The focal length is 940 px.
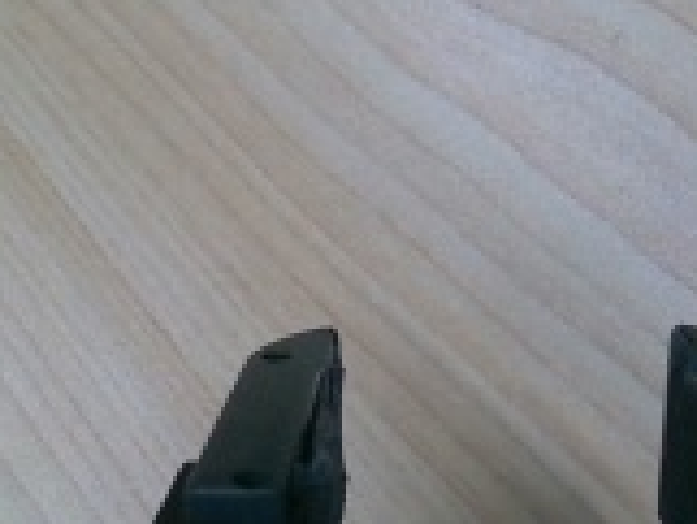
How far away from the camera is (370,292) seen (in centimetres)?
13.8

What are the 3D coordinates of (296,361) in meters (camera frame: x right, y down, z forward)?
(-0.005, 0.010, 0.091)

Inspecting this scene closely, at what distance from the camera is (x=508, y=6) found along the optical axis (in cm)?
15.2

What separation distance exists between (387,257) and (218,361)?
2.9 cm

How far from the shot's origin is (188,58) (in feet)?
0.522

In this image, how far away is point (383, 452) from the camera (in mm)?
129

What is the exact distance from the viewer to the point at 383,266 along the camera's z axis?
14.0 centimetres

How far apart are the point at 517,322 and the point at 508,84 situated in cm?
3.9

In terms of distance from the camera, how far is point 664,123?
0.140m

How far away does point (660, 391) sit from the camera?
12.5cm

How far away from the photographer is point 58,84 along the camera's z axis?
161 mm

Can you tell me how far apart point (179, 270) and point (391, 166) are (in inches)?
1.41

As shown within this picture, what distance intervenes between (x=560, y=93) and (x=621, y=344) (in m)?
0.041

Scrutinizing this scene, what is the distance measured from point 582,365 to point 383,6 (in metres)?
0.068

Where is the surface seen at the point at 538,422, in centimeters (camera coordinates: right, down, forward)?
(2.6, 2.2, 12.7)

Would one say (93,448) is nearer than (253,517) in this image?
No

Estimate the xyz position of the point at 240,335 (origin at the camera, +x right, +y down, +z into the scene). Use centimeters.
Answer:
(-1.5, 1.1, 14.0)

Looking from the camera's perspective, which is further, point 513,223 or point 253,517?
point 513,223

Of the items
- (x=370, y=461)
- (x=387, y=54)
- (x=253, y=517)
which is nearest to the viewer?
(x=253, y=517)

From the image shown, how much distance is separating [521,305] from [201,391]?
4.8 cm

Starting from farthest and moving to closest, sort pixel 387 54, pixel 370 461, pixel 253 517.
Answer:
pixel 387 54 → pixel 370 461 → pixel 253 517

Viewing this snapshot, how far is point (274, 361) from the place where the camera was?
0.092 m

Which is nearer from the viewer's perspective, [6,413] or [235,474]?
[235,474]
